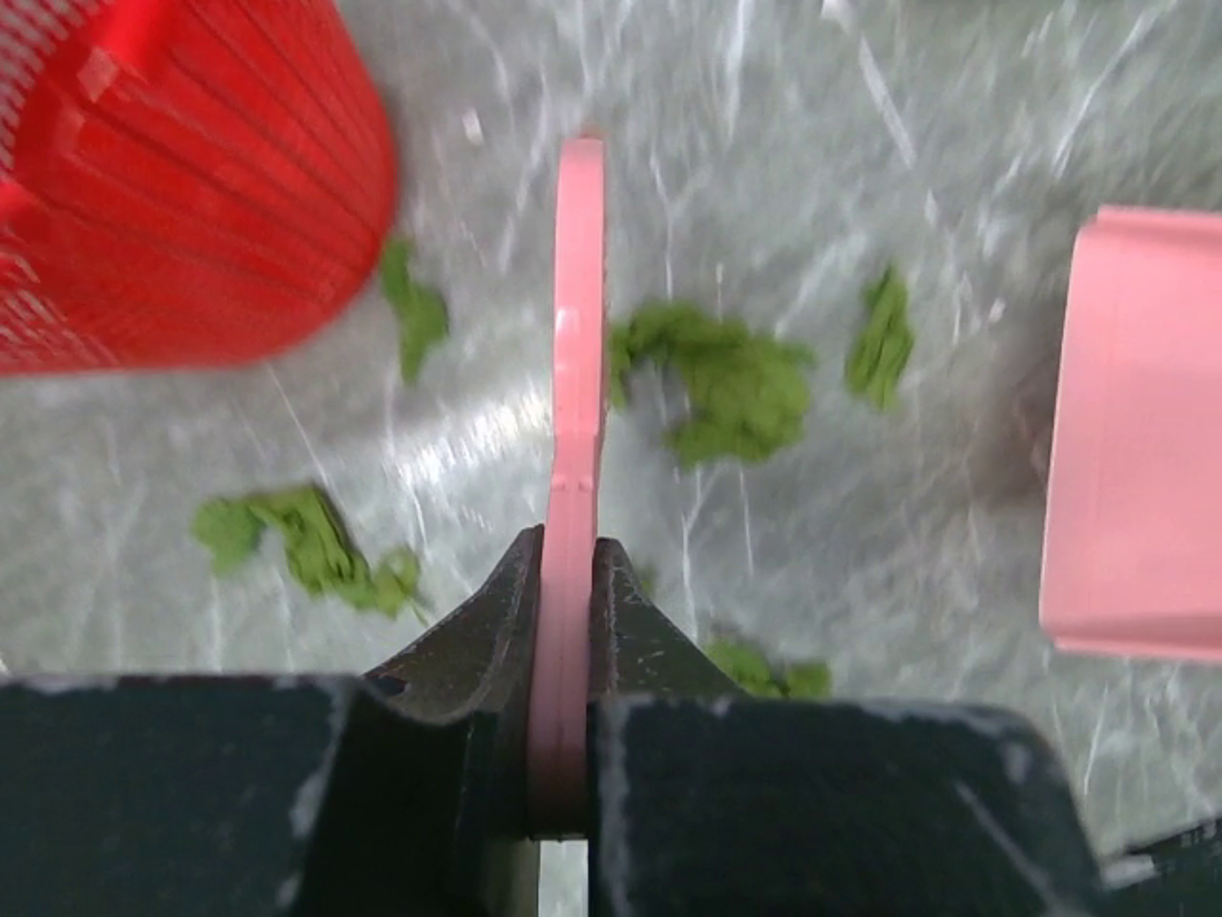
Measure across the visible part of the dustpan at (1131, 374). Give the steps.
Real size ≈ 14.4 cm
Edges: (1131, 209), (1131, 654)
Size in pixels = 654 − 209 = 445 px
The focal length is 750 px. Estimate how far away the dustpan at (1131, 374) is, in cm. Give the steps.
Distance = focal length × real size ÷ size in pixels = 750 × 14.4 ÷ 445 = 24.3 cm
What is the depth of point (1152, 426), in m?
0.246
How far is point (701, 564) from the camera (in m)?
0.352
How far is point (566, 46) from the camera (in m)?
0.348
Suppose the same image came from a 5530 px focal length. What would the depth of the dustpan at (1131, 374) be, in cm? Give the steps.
Distance = focal length × real size ÷ size in pixels = 5530 × 14.4 ÷ 445 = 178.9 cm
